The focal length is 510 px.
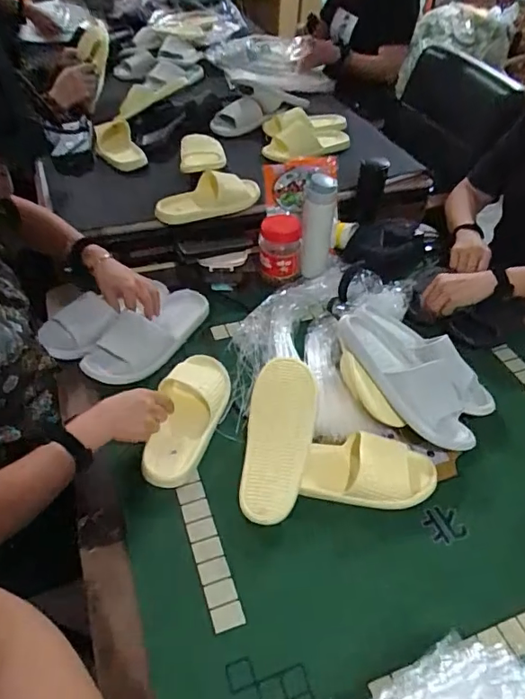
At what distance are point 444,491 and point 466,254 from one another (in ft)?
1.640

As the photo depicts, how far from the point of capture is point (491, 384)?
0.916 metres

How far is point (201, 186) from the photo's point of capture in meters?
1.136

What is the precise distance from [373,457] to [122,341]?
47.1 cm

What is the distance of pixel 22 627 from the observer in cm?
36.0

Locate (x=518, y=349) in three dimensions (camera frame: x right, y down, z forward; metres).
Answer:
(0.476, 0.001, 0.957)

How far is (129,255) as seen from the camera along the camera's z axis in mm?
1097

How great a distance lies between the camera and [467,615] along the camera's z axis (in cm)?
64.5

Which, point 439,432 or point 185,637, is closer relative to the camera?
point 185,637

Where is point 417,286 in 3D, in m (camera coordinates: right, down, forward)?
(0.303, -0.124, 1.005)

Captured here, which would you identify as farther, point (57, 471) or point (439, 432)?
point (439, 432)

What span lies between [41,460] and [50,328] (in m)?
0.313

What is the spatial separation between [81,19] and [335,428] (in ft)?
5.067

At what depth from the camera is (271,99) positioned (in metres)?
1.462

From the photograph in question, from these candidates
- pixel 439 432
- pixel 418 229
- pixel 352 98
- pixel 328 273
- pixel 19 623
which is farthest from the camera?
pixel 352 98

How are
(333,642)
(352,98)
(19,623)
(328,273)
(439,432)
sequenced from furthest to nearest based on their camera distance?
(352,98), (328,273), (439,432), (333,642), (19,623)

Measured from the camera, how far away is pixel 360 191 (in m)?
1.177

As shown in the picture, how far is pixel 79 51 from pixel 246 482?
1203 mm

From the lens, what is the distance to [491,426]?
0.841 m

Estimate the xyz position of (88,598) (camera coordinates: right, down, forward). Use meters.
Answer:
(-0.225, 0.322, 0.663)

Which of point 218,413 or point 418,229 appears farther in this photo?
point 418,229

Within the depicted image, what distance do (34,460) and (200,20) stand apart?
4.915ft

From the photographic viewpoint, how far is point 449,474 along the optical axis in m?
0.798
